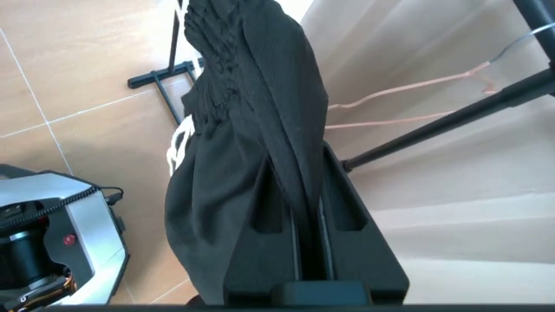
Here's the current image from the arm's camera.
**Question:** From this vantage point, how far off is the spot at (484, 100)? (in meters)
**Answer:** 0.30 meters

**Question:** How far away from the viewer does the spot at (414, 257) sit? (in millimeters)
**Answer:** 848 millimeters

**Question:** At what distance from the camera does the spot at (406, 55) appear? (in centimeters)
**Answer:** 66 centimeters

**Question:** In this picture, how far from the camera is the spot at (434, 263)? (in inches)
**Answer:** 31 inches

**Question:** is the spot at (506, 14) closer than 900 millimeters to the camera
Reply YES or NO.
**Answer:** YES

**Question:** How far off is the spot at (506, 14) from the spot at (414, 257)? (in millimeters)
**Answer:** 676 millimeters

